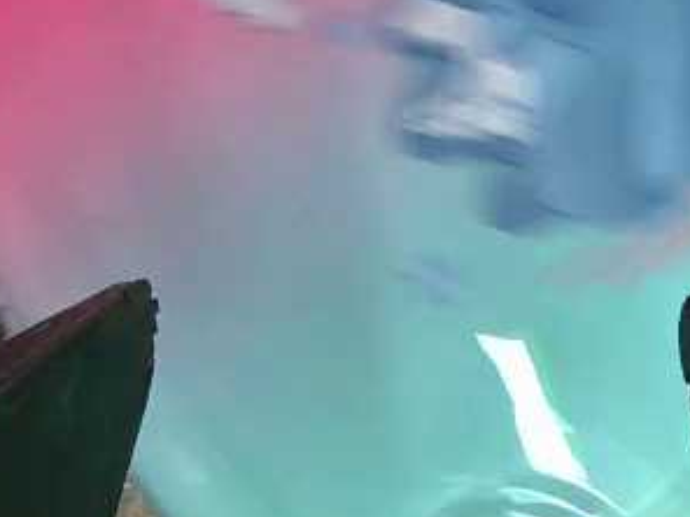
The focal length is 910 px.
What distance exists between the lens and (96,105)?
0.233 metres

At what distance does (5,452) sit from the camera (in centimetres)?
10.1

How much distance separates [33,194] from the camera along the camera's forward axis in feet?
0.760

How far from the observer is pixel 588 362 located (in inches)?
10.07

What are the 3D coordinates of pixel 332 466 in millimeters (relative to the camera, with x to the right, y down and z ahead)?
(-3, 54, 242)

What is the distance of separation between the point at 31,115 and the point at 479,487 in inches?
5.99

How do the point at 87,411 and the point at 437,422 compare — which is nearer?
the point at 87,411

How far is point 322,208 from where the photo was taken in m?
0.242

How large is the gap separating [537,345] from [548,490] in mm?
40

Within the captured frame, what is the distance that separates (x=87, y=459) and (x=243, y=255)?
11.8 centimetres

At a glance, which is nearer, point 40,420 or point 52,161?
point 40,420

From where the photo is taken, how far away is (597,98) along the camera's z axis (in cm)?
25.3

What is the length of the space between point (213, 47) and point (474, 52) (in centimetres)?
7.1

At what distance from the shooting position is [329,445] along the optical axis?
0.242 m

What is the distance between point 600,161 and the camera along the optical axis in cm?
25.3

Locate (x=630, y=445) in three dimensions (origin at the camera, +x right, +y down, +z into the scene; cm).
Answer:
(8.1, 5.3, 25.5)

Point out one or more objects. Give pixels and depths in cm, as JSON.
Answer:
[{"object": "printed shell", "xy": [609, 80], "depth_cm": 25.3}]

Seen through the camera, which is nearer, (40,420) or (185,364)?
(40,420)
